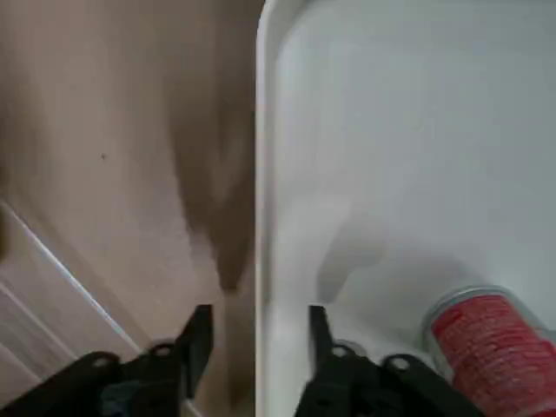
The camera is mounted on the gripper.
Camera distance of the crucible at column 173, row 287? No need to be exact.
This photo doesn't show any crucible.
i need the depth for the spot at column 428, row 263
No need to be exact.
Roughly 16 cm from the viewpoint.
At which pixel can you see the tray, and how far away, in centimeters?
column 261, row 130, 14 cm
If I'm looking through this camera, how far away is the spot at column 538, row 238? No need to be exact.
It's 15 cm away.
